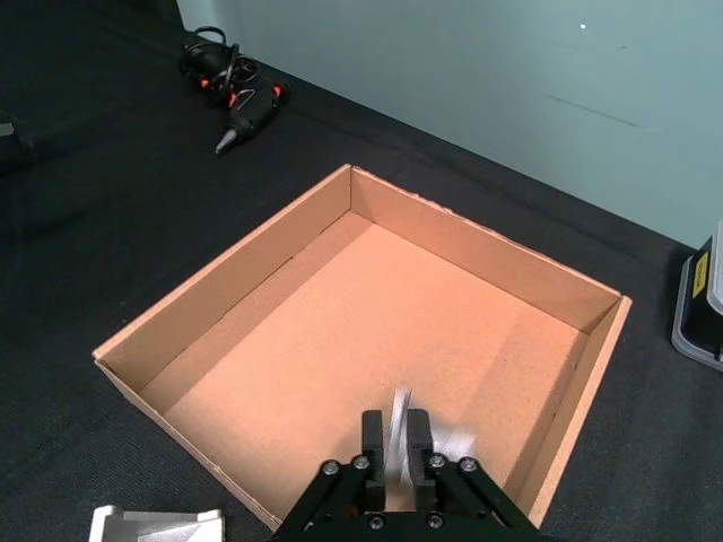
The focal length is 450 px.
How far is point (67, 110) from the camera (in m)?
0.423
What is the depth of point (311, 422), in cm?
22.9
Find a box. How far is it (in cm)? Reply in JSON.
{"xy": [367, 290], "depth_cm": 29.1}
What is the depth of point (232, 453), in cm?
21.7
